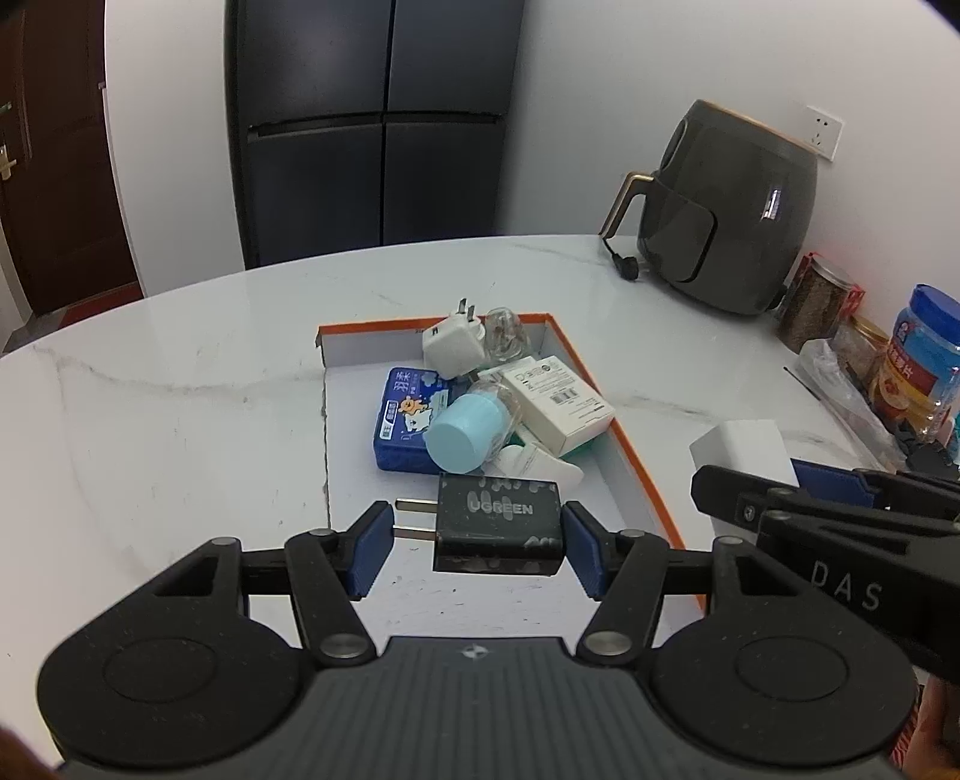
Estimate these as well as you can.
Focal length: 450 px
Which sits further from the lens, the black UGREEN charger at (498, 522) or the small white plug adapter at (453, 345)? Answer in a sentence.
Comparing how far the small white plug adapter at (453, 345) and the black UGREEN charger at (498, 522) are from the camera, the farther is the small white plug adapter.

To grasp the white labelled box at (558, 402), what opening width is needed in millimeters? No need to be exact. Answer in a sentence.
Width-wise, the white labelled box at (558, 402) comes in at 78mm.

How do the white marble table at (180, 390) and the dark fridge at (372, 120) compare, which is closer to the camera? Answer in a sentence.
Of the white marble table at (180, 390) and the dark fridge at (372, 120), nearest the camera position is the white marble table.

length the light-blue capped bottle at (462, 435) please
(in millimeters) No need to be exact. Answer in a sentence.
Judging from the image, the light-blue capped bottle at (462, 435) is about 64mm long.

What's the minimum gripper opening that fits around the light-blue capped bottle at (462, 435) in millimeters? No need to be exact. Answer in a sentence.
The physical width of the light-blue capped bottle at (462, 435) comes out to 45mm.

